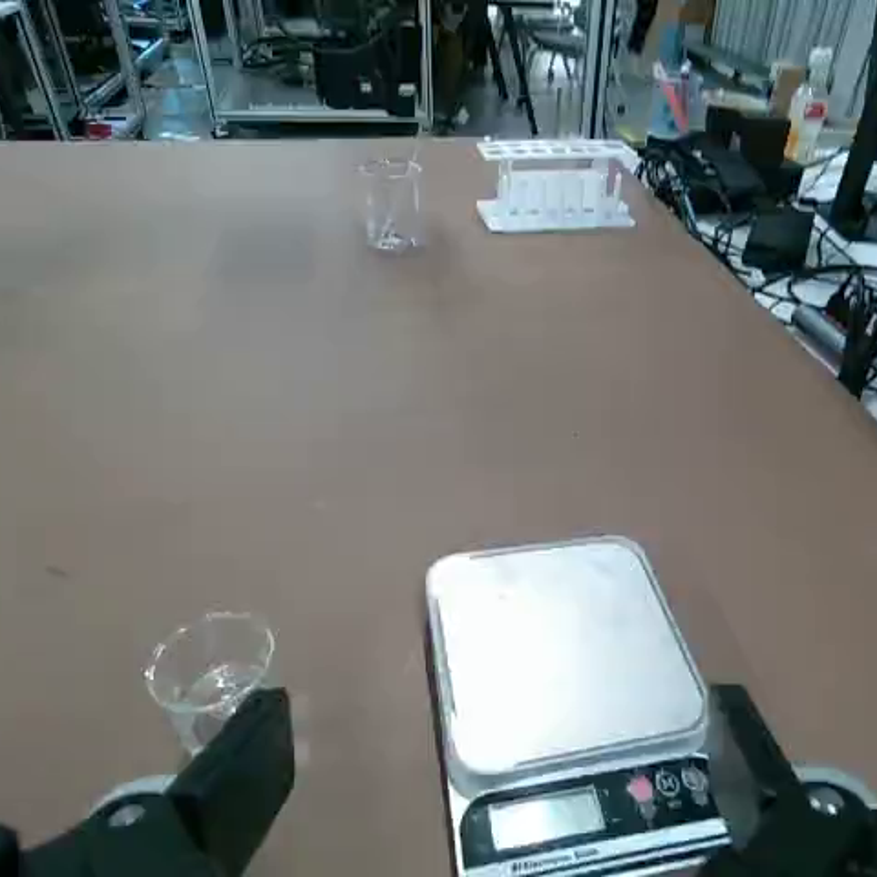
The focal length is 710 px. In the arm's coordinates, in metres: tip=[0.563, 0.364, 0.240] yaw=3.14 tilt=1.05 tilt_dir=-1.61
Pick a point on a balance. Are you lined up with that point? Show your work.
Balance: pixel (569, 687)
Where the gripper would land if lowered straight down: below the image
Gap right in the image ≈ 0.034 m
Gap up in the image ≈ 0.135 m
Image right, in the arm's axes = (cos(yaw), sin(yaw)) = (cos(3.14), sin(3.14)) = (-1.000, 0.002)
Image up, in the arm's axes = (-sin(yaw), cos(yaw)) = (-0.002, -1.000)
Move = gap right × image right + gap up × image up = 0.034 × (-1.000, 0.002) + 0.135 × (-0.002, -1.000) = (-0.034, -0.135) m
Target = tip + move = (0.563, 0.364) + (-0.034, -0.135) = (0.529, 0.229) m
Distance to move = √((-0.034)² + (-0.135)²) = 0.139 m
Lined up (within 0.02 m)? 0.139 ≥ 0.02, so no
